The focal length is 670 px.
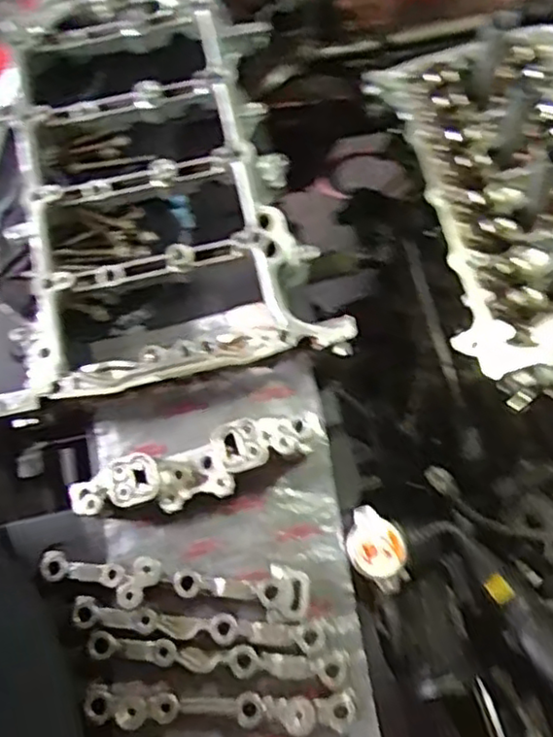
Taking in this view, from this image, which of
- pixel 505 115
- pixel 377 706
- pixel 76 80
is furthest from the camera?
pixel 505 115

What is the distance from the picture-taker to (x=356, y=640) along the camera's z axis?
1.628 ft

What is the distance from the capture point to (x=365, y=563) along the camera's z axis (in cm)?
50.5

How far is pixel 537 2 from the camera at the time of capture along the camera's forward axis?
0.932 meters

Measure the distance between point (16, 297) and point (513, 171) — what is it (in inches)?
21.22

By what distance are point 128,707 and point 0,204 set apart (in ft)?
1.537

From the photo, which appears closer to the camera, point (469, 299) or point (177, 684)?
point (177, 684)

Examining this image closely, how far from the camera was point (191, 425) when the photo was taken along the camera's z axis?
1.848ft

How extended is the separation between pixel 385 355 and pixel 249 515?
67.1cm

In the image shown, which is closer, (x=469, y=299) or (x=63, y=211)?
(x=63, y=211)

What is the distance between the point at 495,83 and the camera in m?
0.733

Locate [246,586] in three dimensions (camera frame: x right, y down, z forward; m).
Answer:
(-0.022, 0.158, 0.490)

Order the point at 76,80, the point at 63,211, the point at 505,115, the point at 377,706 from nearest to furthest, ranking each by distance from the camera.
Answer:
the point at 377,706
the point at 63,211
the point at 76,80
the point at 505,115

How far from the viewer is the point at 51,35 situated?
619 millimetres

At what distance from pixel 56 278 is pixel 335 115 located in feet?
2.201

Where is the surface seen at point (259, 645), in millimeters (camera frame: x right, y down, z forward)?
(-12, 196, 479)

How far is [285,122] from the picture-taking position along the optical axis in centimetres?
103.2

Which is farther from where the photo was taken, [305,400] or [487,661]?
[487,661]

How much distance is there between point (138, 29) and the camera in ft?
2.015

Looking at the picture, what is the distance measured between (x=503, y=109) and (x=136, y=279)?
0.479 m

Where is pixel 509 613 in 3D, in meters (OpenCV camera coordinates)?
(0.185, 0.194, 0.535)

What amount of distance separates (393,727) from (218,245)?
0.387 m

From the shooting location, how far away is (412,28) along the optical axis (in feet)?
2.961
